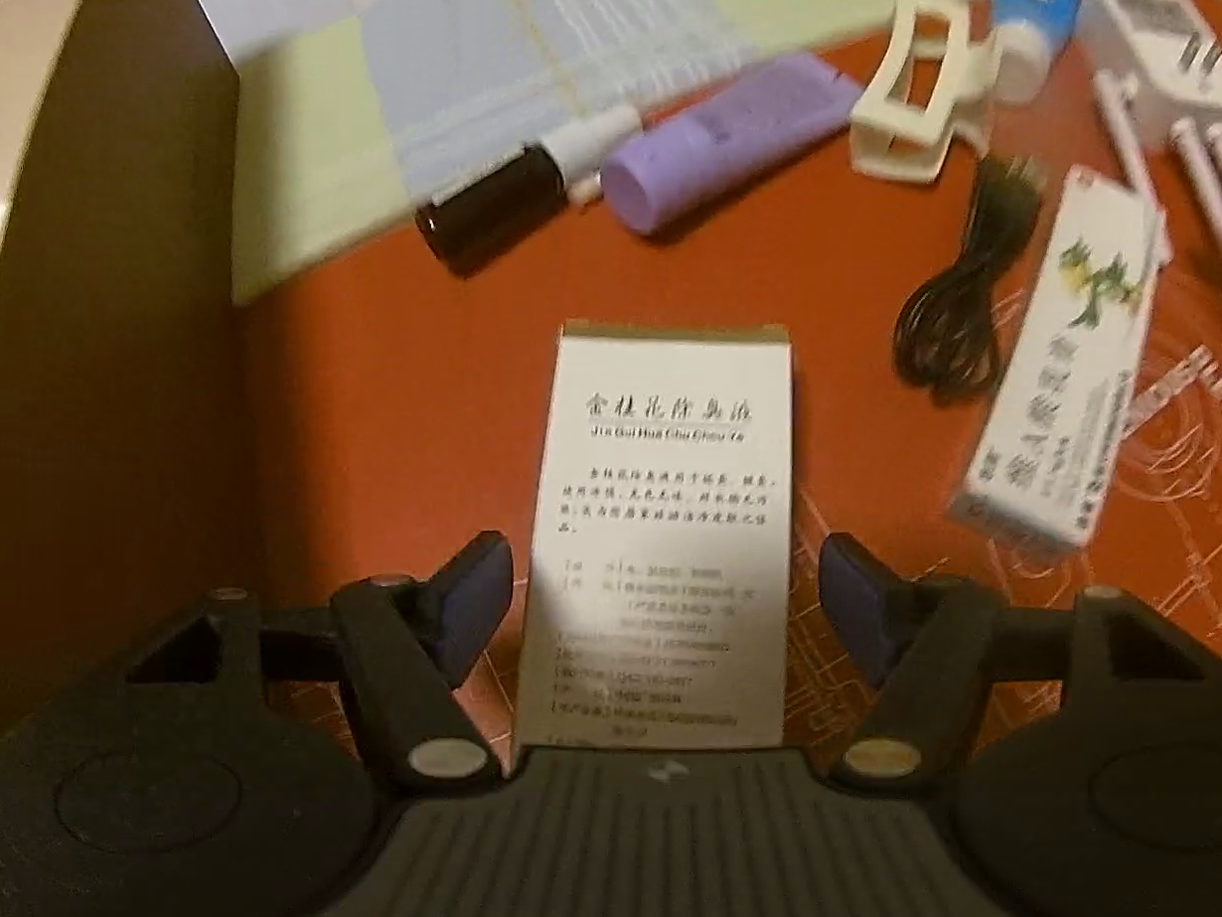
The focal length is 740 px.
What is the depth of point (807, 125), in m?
0.25
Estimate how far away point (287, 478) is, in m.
0.21
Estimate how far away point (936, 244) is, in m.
0.24
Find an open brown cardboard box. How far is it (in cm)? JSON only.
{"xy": [123, 212], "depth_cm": 16.6}
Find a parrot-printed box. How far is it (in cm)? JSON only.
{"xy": [1067, 352], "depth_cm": 18.8}
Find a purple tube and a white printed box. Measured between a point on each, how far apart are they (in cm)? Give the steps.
Purple tube: at (717, 142), depth ≈ 23.0 cm
White printed box: at (664, 519), depth ≈ 14.8 cm
Offset in the image plane ≈ 10.4 cm
Depth offset = 23.0 − 14.8 = 8.2 cm
Distance = √(offset in the image plane² + depth offset²) = √(10.4² + 8.2²) = 13.2 cm
